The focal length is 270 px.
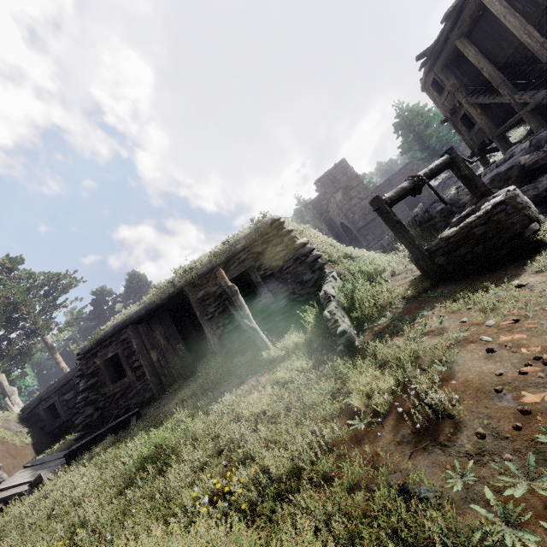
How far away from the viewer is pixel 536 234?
4.03 meters

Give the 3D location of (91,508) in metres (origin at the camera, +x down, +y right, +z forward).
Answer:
(3.18, -2.47, 3.70)

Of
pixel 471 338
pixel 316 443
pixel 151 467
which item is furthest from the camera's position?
pixel 151 467

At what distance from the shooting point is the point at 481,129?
15789 mm

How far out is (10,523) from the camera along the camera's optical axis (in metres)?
5.12

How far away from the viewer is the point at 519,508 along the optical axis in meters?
1.44

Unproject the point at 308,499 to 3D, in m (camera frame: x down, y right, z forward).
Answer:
(1.68, 0.26, 2.04)

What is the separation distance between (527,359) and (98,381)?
36.6 feet

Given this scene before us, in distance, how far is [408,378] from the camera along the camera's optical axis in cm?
290

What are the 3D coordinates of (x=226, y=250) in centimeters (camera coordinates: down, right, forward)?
(-65, -137, 788)

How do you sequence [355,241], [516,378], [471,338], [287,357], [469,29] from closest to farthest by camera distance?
[516,378]
[471,338]
[287,357]
[469,29]
[355,241]

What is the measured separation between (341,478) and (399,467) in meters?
0.47

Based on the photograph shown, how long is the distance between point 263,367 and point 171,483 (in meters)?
2.62

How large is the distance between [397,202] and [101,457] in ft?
26.4

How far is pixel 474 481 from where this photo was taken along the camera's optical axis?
170 cm

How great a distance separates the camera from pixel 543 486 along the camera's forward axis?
1.48m

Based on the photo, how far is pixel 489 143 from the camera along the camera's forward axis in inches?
638

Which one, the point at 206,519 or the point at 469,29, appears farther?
the point at 469,29

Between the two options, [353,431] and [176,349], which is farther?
[176,349]

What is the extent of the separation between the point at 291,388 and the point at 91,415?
883cm

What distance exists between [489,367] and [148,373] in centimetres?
898

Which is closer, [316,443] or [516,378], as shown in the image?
[516,378]

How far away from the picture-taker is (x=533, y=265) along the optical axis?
11.7ft
